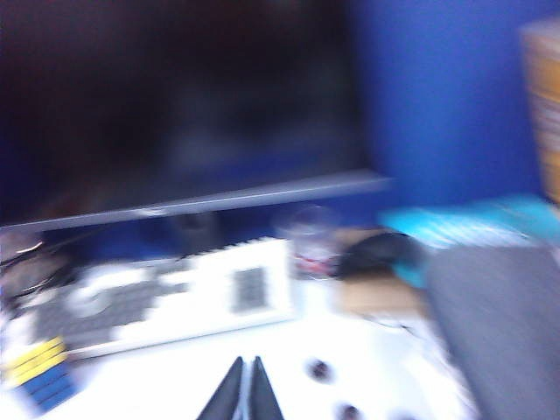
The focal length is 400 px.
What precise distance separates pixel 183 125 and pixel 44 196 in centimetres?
24.0

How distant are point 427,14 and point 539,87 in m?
0.161

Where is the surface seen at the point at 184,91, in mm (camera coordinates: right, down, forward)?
(-117, -136, 462)

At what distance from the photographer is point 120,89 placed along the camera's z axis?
1.543ft

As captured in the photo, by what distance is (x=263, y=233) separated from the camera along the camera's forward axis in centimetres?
70.2

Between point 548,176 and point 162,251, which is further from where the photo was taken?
point 162,251

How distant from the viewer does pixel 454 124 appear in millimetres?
559

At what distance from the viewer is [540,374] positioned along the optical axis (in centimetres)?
31.1

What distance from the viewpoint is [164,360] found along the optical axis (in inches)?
21.18

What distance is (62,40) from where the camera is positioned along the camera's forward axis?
0.448m

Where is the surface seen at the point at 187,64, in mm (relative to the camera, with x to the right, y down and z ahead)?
(-109, -161, 446)

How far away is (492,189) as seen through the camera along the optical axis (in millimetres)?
597

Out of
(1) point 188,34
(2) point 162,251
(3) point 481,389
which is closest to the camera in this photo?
(3) point 481,389

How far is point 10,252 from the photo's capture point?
0.670 metres

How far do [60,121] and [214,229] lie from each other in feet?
0.912

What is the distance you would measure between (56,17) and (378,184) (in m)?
0.410

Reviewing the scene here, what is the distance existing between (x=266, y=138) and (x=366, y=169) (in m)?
0.125

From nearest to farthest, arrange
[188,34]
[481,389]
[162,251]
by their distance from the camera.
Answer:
[481,389] < [188,34] < [162,251]

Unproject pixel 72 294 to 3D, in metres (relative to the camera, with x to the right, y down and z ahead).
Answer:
(-0.344, 0.138, 0.646)

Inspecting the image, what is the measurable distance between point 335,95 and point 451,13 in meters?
0.197

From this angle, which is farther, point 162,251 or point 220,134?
point 162,251

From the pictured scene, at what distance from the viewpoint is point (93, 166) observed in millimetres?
526
